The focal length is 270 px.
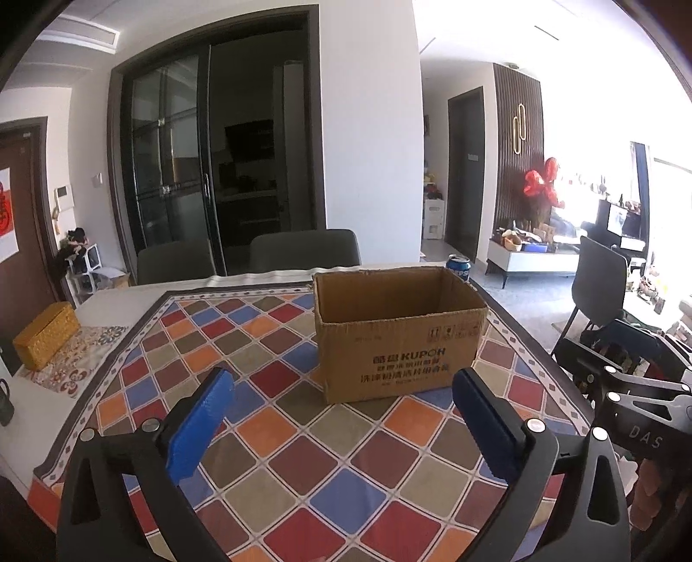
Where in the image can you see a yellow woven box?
(46, 335)

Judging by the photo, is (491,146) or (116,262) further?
(491,146)

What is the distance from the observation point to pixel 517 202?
7.279 ft

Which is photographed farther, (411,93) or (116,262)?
(116,262)

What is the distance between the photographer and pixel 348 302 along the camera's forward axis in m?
0.453

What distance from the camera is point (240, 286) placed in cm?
75.5

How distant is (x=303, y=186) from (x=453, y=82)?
2.795 metres

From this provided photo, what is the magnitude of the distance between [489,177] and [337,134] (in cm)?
186.2

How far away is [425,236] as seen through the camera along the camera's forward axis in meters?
3.682

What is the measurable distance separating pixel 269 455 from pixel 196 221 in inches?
67.62

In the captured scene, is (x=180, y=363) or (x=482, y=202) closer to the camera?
(x=180, y=363)

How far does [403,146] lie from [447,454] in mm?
1531

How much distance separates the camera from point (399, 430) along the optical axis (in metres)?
0.325

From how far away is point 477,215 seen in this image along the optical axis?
2.838 m

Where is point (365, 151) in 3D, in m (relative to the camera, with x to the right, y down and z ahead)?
(0.126, -0.814, 1.357)

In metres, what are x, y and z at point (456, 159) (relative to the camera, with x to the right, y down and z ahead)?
(1.540, -1.833, 3.048)

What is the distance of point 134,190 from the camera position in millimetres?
1369

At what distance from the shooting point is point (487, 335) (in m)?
0.500
